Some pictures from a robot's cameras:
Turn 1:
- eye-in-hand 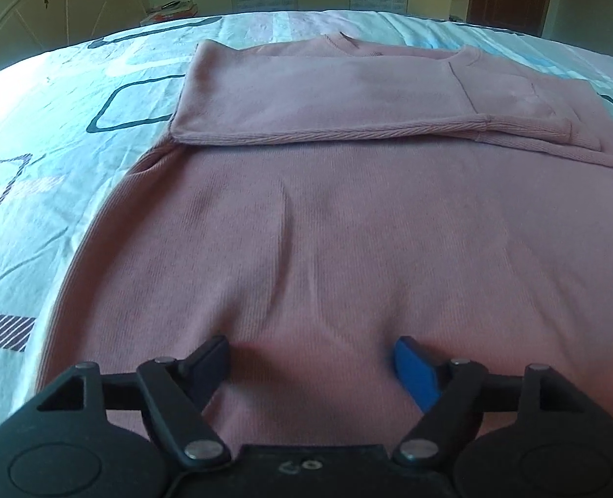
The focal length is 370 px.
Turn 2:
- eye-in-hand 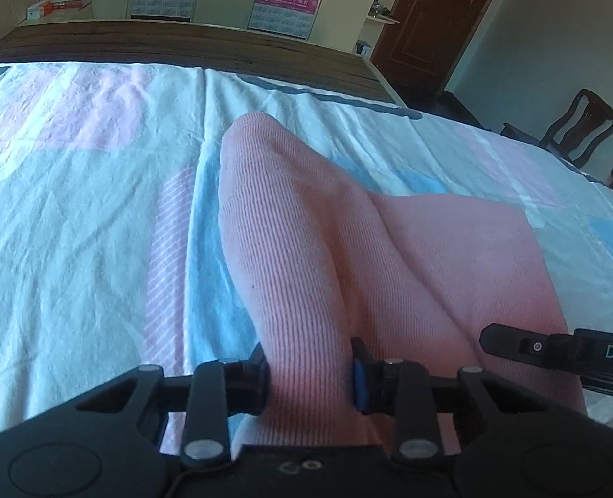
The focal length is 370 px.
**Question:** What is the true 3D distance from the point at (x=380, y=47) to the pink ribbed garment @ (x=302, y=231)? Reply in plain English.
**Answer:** The point at (x=380, y=47) and the pink ribbed garment @ (x=302, y=231) sit about 119 in from each other.

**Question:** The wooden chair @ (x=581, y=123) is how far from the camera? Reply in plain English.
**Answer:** The wooden chair @ (x=581, y=123) lies at roughly 70 in from the camera.

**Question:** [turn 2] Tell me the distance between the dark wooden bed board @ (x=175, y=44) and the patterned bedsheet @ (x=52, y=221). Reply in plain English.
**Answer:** The segment joining the dark wooden bed board @ (x=175, y=44) and the patterned bedsheet @ (x=52, y=221) has a length of 55 in.

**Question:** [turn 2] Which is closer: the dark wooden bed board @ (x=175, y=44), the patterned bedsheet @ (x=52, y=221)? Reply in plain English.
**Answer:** Of the patterned bedsheet @ (x=52, y=221) and the dark wooden bed board @ (x=175, y=44), the one nearer the lens is the patterned bedsheet.

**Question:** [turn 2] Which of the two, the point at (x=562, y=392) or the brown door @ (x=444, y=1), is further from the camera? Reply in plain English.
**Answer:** Depth comparison of the point at (x=562, y=392) and the brown door @ (x=444, y=1): the farther is the brown door @ (x=444, y=1).

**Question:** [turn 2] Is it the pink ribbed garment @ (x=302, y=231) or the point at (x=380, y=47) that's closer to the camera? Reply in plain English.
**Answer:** Comparing the pink ribbed garment @ (x=302, y=231) and the point at (x=380, y=47), the smaller distance from the camera belongs to the pink ribbed garment @ (x=302, y=231).

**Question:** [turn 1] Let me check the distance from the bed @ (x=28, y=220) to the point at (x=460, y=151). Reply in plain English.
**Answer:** The segment joining the bed @ (x=28, y=220) and the point at (x=460, y=151) has a length of 13 in.

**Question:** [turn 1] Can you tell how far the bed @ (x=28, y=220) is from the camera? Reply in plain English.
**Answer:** The bed @ (x=28, y=220) lies at roughly 8 in from the camera.

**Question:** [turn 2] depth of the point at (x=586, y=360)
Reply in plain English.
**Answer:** Measured from the camera, the point at (x=586, y=360) is 6 in away.

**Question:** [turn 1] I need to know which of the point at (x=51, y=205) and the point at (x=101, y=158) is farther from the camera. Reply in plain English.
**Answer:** Ranking the point at (x=51, y=205) and the point at (x=101, y=158) by depth, the farther comes out as the point at (x=101, y=158).

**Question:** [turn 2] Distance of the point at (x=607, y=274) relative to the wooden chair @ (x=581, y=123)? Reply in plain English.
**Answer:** In the real scene, the wooden chair @ (x=581, y=123) and the point at (x=607, y=274) are separated by 86 in, point to point.

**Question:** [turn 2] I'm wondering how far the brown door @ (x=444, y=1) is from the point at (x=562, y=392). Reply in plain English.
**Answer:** The distance from the point at (x=562, y=392) to the brown door @ (x=444, y=1) is 126 in.

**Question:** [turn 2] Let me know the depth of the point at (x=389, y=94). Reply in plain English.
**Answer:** Measured from the camera, the point at (x=389, y=94) is 57 in away.

